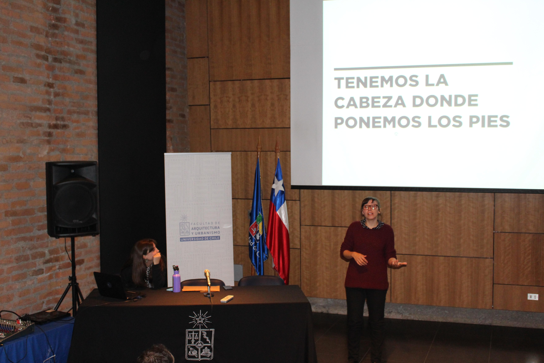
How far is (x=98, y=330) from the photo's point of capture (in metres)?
3.50

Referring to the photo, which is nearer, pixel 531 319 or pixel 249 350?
pixel 249 350

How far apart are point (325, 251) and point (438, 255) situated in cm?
127

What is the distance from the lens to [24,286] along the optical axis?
419 cm

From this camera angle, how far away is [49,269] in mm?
4422

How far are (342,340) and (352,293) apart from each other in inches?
38.7

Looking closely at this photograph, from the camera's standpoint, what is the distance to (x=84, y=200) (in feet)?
13.5

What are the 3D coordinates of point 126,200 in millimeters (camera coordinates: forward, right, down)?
(5262, -1606, 209)

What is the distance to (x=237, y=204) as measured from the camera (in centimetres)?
603

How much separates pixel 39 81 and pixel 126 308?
7.39 ft

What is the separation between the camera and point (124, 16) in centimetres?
523

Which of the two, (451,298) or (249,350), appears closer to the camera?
(249,350)

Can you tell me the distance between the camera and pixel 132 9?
209 inches

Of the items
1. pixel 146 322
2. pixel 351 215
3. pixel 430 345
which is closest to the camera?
pixel 146 322

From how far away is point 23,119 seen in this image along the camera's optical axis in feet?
13.6

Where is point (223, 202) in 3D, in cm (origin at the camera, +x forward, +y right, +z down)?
(535, -55, 24)

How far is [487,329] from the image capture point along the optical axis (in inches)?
203

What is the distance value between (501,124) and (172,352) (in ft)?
12.7

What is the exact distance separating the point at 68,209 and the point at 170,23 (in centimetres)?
305

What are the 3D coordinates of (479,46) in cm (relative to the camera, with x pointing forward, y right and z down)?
(494, 214, -140)

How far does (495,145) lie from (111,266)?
4.20 metres

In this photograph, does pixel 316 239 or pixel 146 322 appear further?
pixel 316 239

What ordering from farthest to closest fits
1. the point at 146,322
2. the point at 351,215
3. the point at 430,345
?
the point at 351,215 → the point at 430,345 → the point at 146,322
